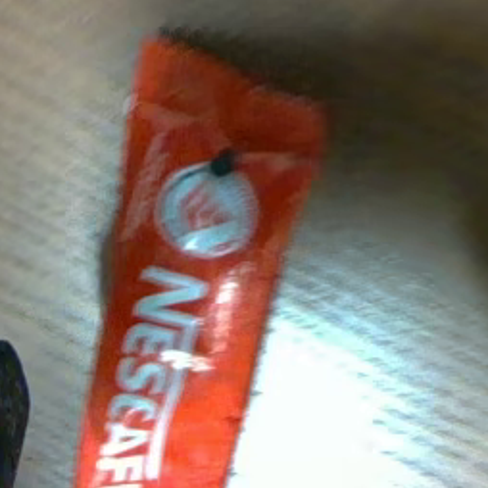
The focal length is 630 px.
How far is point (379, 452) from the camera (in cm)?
10.9
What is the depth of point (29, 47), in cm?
10.5
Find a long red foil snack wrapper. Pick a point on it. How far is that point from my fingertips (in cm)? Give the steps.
Where the fingertips would meet: at (304, 383), depth ≈ 9.5 cm
Long red foil snack wrapper: at (223, 135), depth ≈ 9.5 cm
Forward = object depth − fingertip depth = 9.5 − 9.5 = 0.0 cm
Right of the fingertips ≈ -1.2 cm
Down from the fingertips ≈ -3.8 cm
Distance = √(forward² + right² + down²) = √(0.0² + (-1.2)² + (-3.8)²) = 4.0 cm
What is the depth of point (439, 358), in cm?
10.5
